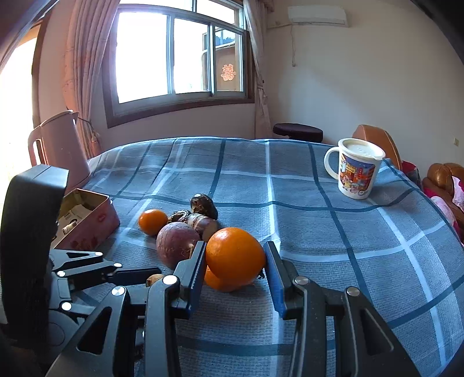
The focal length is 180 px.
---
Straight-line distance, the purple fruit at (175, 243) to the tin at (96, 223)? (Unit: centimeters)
The segment joining the purple fruit at (175, 243) and the tin at (96, 223) has a length of 14.7 centimeters.
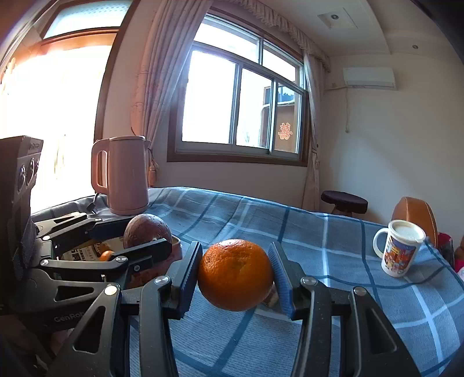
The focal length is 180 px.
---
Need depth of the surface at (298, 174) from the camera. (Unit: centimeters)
The photo places the surface at (298, 174) at a depth of 219.9 centimeters.
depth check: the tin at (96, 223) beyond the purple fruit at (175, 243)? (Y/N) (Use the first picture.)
Y
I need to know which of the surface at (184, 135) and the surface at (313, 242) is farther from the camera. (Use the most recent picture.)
Given the surface at (184, 135) and the surface at (313, 242), the farther one from the lens is the surface at (184, 135).
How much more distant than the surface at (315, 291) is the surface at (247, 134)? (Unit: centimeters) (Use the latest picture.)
How much farther the surface at (247, 134) is than the surface at (315, 291) from the camera: 163.9 centimeters.
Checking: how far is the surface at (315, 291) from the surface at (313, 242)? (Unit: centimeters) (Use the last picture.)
In the real scene, the surface at (315, 291) and the surface at (313, 242) are separated by 33.7 centimeters, point to point.
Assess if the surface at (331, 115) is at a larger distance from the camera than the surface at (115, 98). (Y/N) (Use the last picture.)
Y
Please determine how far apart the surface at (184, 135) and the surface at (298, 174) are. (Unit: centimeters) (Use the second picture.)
Measured point to point, the surface at (184, 135) and the surface at (298, 174) are 153.1 centimeters apart.
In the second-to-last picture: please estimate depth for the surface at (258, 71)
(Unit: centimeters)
The surface at (258, 71) has a depth from the camera of 182.5 centimeters.
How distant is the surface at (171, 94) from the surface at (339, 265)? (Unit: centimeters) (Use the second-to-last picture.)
Measured in 3D, the distance from the surface at (339, 265) to the surface at (171, 94) is 160.7 centimeters.
